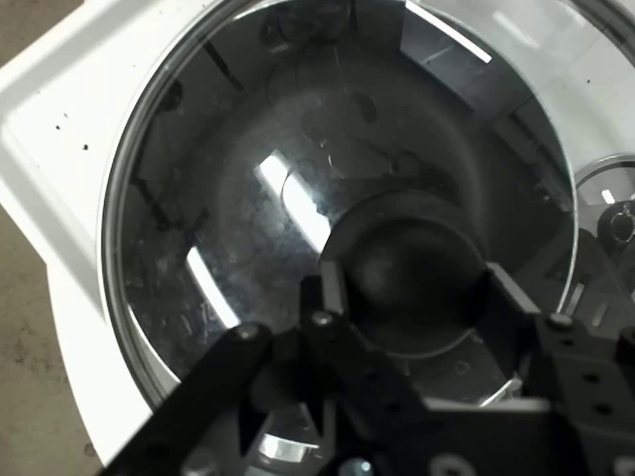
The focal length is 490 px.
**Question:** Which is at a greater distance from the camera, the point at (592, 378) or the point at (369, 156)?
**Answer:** The point at (369, 156).

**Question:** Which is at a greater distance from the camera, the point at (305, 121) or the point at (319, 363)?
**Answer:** The point at (305, 121).

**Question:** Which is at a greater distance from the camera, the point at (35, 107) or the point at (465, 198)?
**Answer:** The point at (35, 107).

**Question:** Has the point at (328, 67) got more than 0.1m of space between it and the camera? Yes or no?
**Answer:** Yes.

